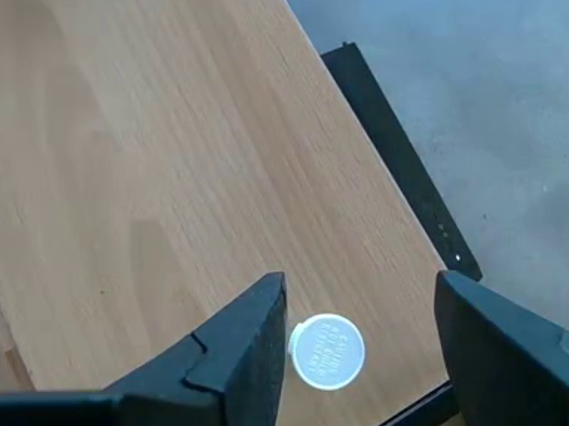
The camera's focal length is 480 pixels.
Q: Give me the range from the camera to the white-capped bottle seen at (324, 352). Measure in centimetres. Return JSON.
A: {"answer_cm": 17.0}
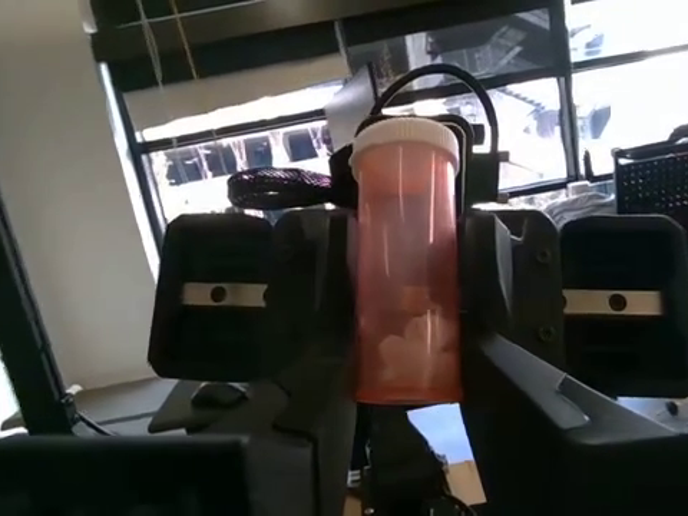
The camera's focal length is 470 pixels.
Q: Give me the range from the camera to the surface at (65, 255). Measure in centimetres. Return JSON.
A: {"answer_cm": 341.2}
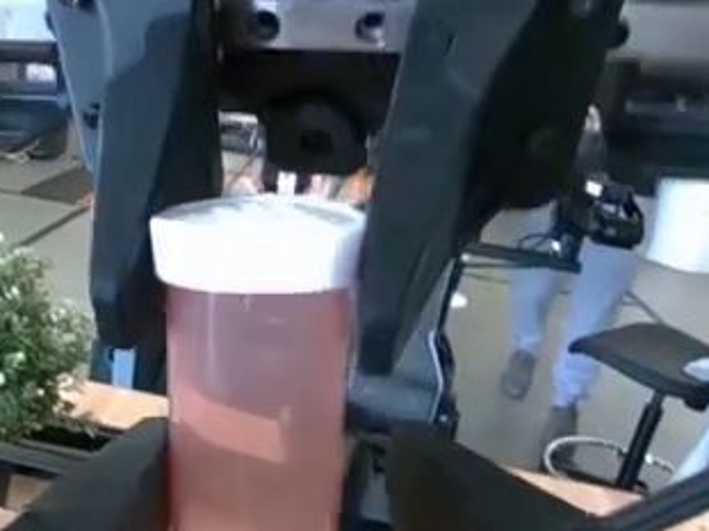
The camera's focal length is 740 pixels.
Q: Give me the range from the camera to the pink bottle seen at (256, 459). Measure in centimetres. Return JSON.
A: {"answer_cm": 9.2}
